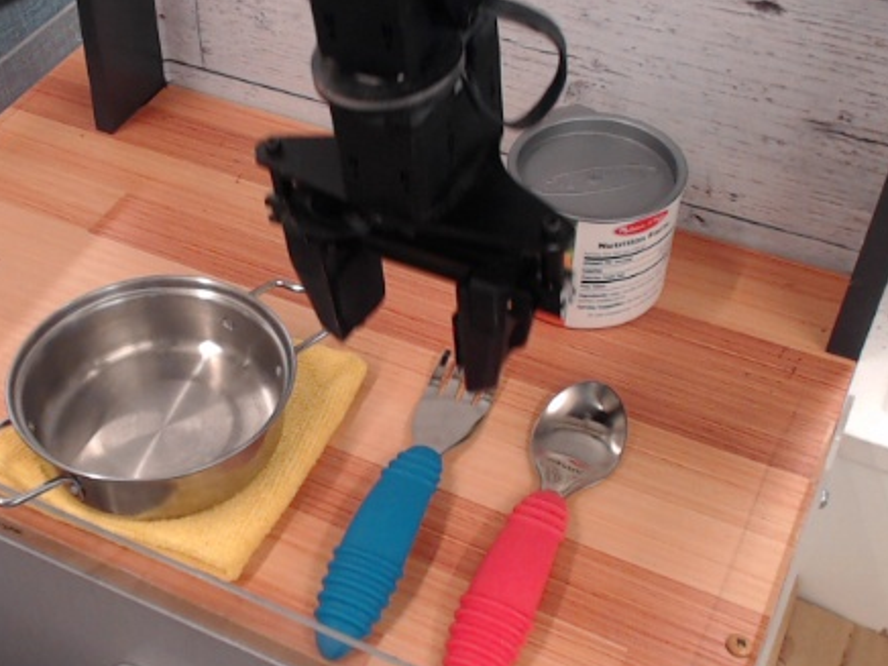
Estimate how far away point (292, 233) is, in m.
0.375
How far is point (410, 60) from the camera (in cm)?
30.4
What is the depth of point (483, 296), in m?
0.346
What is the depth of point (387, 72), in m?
0.310
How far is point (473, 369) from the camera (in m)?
0.375
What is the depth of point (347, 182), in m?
0.349
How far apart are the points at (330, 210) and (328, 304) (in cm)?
3.2
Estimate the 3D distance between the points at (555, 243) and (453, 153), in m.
0.038
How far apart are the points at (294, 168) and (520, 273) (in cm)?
7.4
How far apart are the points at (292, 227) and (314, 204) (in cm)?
1.0
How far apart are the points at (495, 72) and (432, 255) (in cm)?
5.5
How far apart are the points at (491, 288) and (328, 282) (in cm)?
6.2
